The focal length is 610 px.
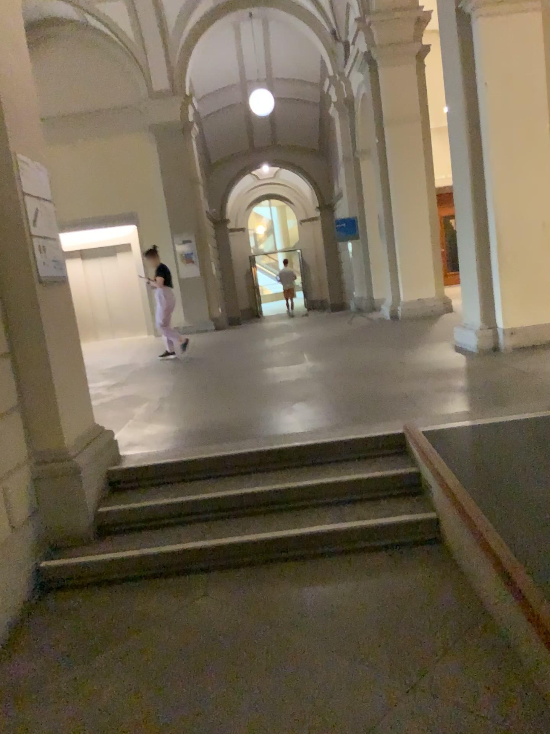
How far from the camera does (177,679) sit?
2.27 m

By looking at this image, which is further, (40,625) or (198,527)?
(198,527)

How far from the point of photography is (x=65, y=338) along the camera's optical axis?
3600mm

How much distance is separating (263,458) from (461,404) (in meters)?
1.41

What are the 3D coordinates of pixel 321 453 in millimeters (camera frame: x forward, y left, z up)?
(3734, -272, -536)

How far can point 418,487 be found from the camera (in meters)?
3.40

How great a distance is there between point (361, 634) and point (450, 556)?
2.25 ft

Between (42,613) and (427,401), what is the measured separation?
2.72m

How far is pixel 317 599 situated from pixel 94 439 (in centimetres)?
166

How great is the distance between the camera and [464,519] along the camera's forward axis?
2.56 metres

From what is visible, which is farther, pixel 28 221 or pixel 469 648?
pixel 28 221

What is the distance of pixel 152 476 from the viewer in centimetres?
371

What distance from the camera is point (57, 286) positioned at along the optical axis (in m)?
3.56

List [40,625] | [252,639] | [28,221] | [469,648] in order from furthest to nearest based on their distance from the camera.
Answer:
[28,221], [40,625], [252,639], [469,648]

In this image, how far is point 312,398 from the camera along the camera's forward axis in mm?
4828

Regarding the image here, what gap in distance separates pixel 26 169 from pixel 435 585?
2.89 meters

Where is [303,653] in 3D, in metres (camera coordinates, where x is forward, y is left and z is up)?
(2.33, -0.10, -1.09)

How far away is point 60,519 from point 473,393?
2.82 m

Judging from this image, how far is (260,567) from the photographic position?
3051 mm

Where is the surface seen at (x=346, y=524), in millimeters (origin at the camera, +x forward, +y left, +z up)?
(3104, -357, -808)

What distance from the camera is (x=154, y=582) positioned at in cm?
305

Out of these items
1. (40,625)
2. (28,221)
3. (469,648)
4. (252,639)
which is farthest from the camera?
(28,221)
